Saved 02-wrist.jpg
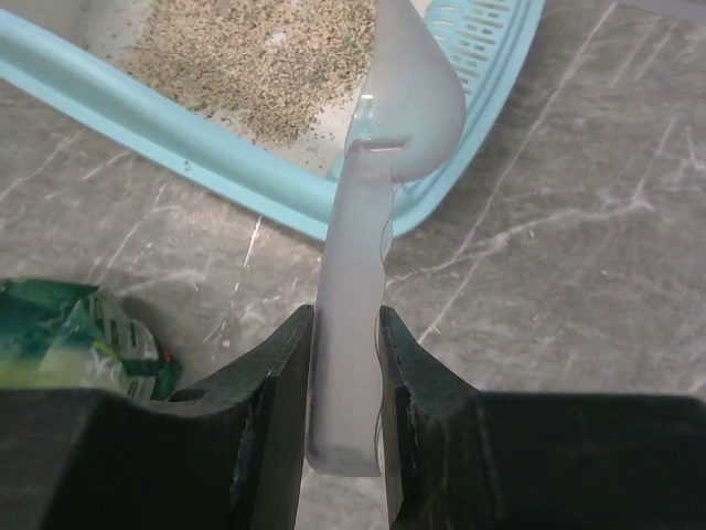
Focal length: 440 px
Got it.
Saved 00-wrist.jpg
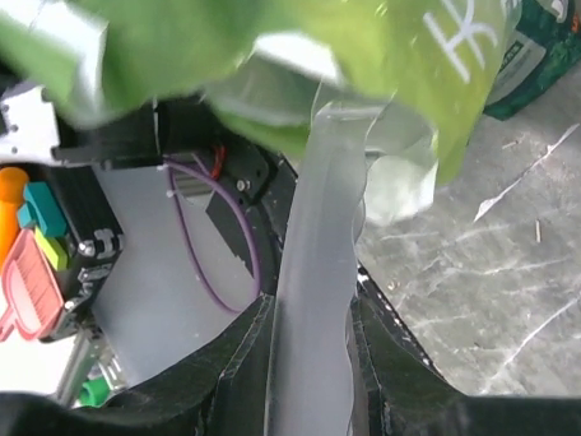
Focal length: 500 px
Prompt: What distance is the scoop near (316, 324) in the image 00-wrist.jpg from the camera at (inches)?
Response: 5.3 in from the camera.

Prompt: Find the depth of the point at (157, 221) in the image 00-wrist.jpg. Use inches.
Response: The camera is 24.7 in from the point at (157, 221) in the image 00-wrist.jpg.

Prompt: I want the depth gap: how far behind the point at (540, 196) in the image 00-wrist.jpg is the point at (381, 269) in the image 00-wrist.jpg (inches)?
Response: Looks like 3.9 in.

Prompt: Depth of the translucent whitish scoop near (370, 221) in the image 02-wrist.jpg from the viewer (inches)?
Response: Approximately 6.5 in.

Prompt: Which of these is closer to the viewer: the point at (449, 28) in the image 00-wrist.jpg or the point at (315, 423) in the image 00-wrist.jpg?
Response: Looks like the point at (315, 423) in the image 00-wrist.jpg.

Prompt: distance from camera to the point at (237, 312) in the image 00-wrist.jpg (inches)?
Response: I'd estimate 21.1 in.

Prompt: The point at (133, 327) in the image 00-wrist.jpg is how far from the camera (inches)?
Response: The depth is 28.6 in.

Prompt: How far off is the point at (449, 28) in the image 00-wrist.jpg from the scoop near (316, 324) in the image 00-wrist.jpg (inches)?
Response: About 4.5 in, straight-line.

